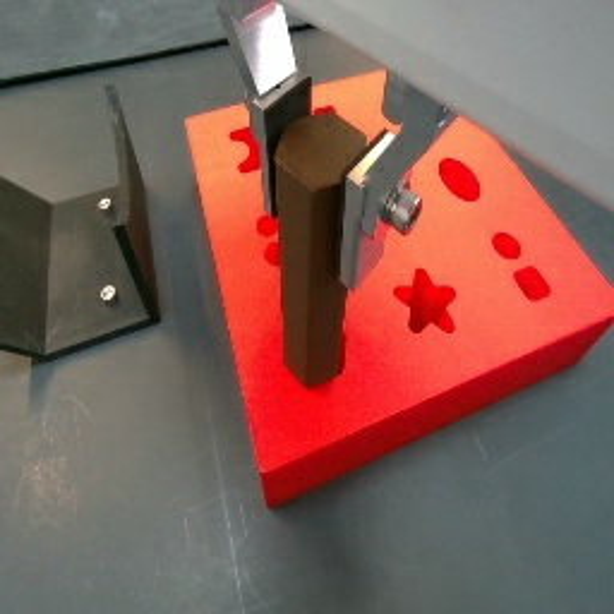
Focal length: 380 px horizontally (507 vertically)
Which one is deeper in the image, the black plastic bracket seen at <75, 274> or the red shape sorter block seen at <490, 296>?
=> the black plastic bracket
